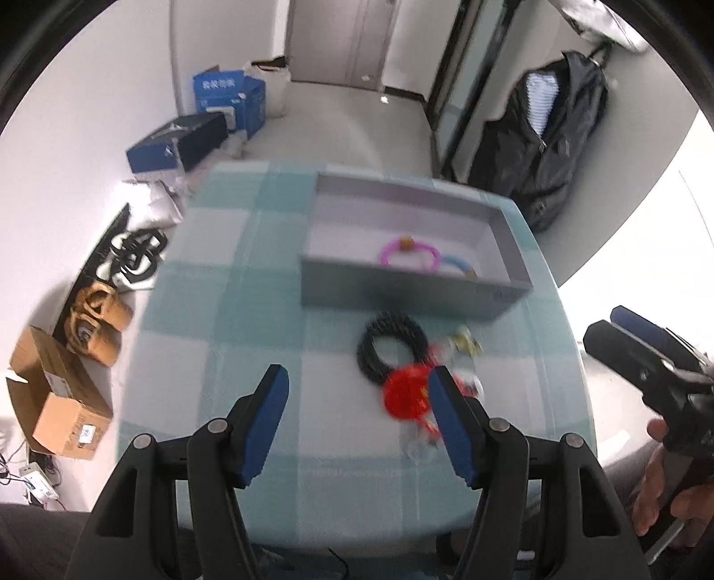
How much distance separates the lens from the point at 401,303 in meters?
0.208

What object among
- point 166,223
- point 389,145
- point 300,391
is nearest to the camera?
point 300,391

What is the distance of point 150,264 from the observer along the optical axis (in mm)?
584

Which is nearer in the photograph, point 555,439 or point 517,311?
point 555,439

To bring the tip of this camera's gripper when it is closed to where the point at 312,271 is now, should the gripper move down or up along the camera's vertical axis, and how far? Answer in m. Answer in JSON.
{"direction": "up", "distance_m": 0.056}

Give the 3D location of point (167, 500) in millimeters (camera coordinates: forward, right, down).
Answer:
(49, -54, 56)

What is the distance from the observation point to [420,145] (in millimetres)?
1301

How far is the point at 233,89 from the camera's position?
83.3cm

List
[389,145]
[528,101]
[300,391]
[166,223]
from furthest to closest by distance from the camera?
[389,145] → [166,223] → [528,101] → [300,391]

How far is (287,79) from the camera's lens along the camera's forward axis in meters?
1.065

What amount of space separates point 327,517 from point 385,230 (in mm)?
250

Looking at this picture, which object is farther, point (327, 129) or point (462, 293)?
point (327, 129)

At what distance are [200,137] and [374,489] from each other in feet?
3.399

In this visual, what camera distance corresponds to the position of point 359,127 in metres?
1.306

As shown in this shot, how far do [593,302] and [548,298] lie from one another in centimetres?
36.6

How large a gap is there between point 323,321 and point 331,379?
46 mm

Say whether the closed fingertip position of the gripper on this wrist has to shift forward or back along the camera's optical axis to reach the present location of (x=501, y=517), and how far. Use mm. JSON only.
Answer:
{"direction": "back", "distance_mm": 90}

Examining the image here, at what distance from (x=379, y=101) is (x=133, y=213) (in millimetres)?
1809

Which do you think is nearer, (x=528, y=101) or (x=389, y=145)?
(x=528, y=101)

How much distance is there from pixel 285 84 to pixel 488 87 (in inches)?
40.77

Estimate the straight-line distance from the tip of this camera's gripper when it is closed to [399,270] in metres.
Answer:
0.075

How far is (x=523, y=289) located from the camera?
0.188 metres

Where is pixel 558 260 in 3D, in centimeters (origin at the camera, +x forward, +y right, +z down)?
(44.7, 41.3, -8.9)

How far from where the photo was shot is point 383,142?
1244 mm

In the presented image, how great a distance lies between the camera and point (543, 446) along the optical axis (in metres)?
0.064

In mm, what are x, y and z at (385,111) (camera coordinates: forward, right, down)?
(1537, 195, -1316)

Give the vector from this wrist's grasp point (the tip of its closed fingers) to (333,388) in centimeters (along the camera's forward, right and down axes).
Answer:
(5.7, -1.6, 2.5)
